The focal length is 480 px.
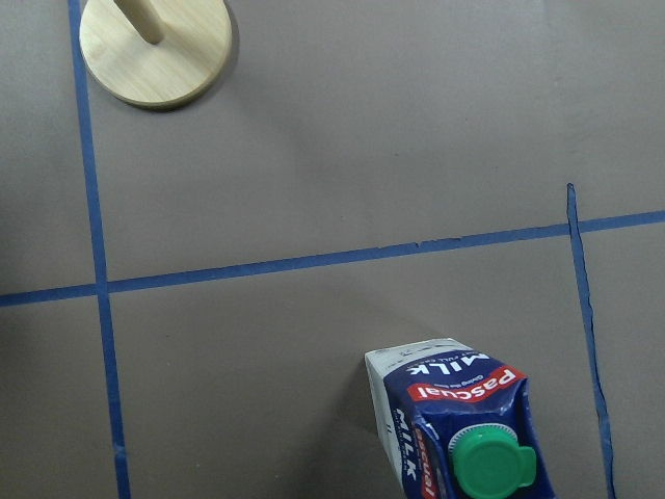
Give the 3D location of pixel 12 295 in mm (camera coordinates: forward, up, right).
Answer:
(398, -36, -264)

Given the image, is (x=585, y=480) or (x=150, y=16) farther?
(x=585, y=480)

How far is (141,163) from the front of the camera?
405 millimetres

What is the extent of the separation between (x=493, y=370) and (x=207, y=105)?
30.9 cm

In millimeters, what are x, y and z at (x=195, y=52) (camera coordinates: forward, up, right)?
(400, 165, -113)

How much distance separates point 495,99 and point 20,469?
499 mm

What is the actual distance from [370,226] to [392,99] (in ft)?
0.361

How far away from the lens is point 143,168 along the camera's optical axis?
1.329 feet

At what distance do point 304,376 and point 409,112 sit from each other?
0.783ft

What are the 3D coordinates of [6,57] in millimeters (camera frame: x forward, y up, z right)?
(408, 166, -278)

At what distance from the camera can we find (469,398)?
0.233 metres

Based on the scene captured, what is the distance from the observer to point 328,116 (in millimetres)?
410

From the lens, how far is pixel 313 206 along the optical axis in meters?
0.406

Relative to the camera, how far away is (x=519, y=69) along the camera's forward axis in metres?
0.415

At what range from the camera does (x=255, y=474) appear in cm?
39.3

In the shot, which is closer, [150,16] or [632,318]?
[150,16]

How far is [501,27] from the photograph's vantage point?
41.6cm

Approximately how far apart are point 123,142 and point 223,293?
0.153 meters

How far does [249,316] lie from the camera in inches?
15.76

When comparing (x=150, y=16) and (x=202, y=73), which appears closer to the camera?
(x=150, y=16)

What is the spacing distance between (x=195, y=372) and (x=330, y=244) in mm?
153
